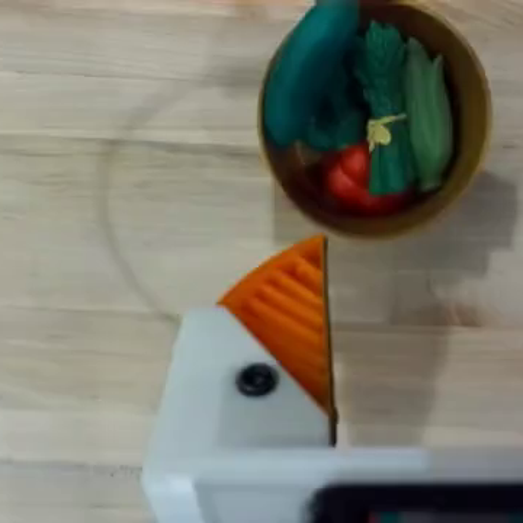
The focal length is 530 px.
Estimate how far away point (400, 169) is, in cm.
33.2
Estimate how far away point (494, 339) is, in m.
0.424
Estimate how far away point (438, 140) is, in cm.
32.8
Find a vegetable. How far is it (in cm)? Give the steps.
Position in the image: (346, 164)
Edges: (335, 154), (384, 213)
Size in pixels = √((384 - 335)² + (213 - 154)²) = 77 px
Actual size ≈ 5.0 cm
Distance = focal length · actual size / size in pixels = 530 · 5.0 / 77 = 34.4 cm
